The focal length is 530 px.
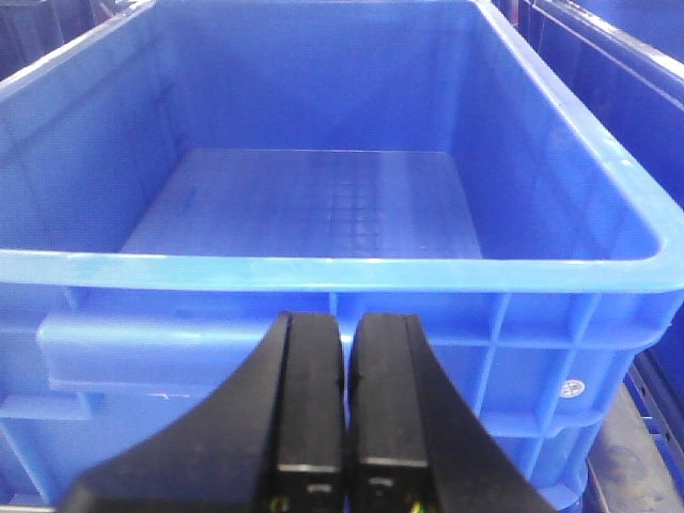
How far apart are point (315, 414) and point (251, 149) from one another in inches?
20.41

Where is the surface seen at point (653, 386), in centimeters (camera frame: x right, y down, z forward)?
(19.4, 9.2, 31.9)

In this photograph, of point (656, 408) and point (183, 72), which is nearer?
point (656, 408)

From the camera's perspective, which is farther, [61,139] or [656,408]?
[61,139]

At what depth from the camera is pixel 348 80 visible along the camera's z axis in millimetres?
535

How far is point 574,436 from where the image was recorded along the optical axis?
0.23 meters

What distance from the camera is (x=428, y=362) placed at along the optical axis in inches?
3.96

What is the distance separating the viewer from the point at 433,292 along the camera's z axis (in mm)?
170

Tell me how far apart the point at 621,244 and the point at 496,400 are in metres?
0.08

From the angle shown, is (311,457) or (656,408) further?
(656,408)

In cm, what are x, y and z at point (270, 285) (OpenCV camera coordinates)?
(-1.8, 1.7, 16.7)

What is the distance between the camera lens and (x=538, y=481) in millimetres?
245

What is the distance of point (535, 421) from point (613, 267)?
78 mm

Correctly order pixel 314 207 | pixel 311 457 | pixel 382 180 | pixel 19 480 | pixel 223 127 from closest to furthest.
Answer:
1. pixel 311 457
2. pixel 19 480
3. pixel 314 207
4. pixel 382 180
5. pixel 223 127

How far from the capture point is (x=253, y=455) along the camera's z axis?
0.07 m

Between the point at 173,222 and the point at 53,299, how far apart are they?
0.961ft

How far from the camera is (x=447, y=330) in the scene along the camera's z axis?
18.3 cm

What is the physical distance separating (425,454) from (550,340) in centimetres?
12.4

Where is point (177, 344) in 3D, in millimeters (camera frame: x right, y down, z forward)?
(-51, 37, 177)

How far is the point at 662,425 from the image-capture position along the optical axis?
29.4 centimetres

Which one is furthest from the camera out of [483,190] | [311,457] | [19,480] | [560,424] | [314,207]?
[314,207]

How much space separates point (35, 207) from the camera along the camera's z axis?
319 mm

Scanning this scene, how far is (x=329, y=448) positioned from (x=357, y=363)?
2.3 cm
